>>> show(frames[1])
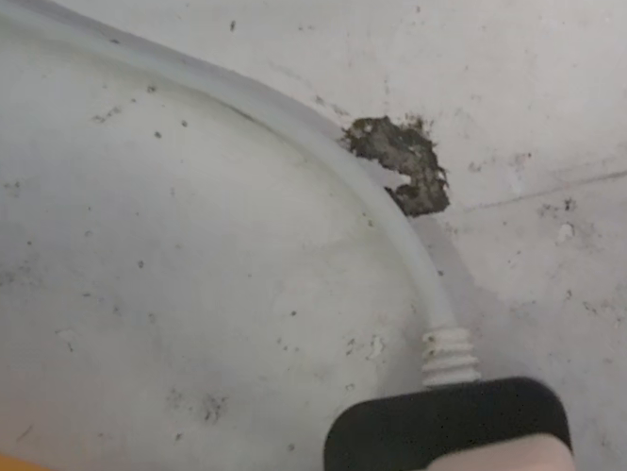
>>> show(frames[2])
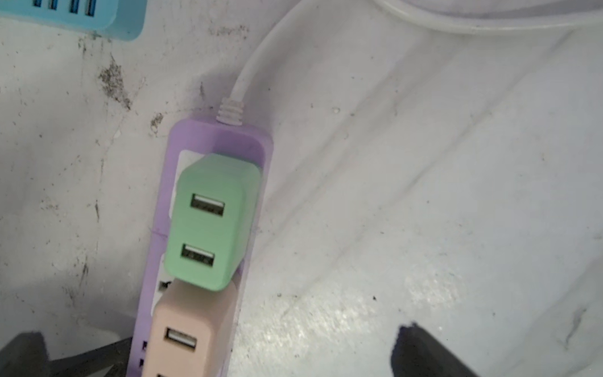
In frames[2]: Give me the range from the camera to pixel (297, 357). Pixel (297, 357) has a depth from the camera of 22.9 centimeters.
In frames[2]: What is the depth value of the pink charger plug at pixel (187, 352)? The pink charger plug at pixel (187, 352) appears at a camera distance of 15.1 centimeters.
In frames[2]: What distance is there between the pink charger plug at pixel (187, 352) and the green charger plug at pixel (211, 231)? From the pink charger plug at pixel (187, 352) to the green charger plug at pixel (211, 231) it is 4.4 centimeters.
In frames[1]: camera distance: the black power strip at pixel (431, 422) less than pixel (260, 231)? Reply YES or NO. YES
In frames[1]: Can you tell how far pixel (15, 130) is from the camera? Relative to the camera, pixel (15, 130) sits at a depth of 20.6 centimeters.
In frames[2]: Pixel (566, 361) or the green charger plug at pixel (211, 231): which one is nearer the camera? Between pixel (566, 361) and the green charger plug at pixel (211, 231), the one closer to the camera is the green charger plug at pixel (211, 231).
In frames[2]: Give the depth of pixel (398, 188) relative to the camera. The depth of pixel (398, 188) is 21.1 centimeters.
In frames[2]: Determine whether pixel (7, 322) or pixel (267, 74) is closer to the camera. Out of pixel (7, 322) and pixel (267, 74), closest to the camera is pixel (267, 74).
